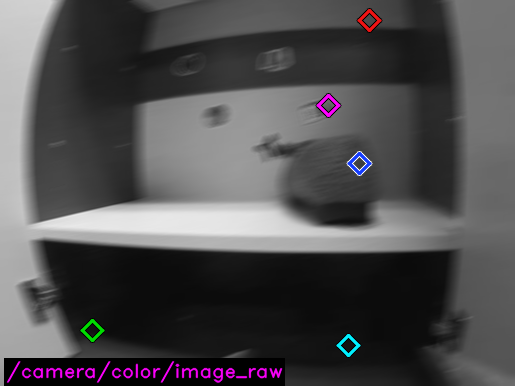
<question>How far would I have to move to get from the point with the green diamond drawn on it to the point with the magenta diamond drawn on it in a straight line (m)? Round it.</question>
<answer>0.55 meters</answer>
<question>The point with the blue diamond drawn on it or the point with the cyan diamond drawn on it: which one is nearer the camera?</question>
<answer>the point with the blue diamond drawn on it</answer>
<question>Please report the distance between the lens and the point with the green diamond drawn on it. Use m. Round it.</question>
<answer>0.42 meters</answer>
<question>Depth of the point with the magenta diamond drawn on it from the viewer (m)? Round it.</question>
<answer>0.50 meters</answer>
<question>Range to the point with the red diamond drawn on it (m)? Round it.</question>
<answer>0.47 meters</answer>
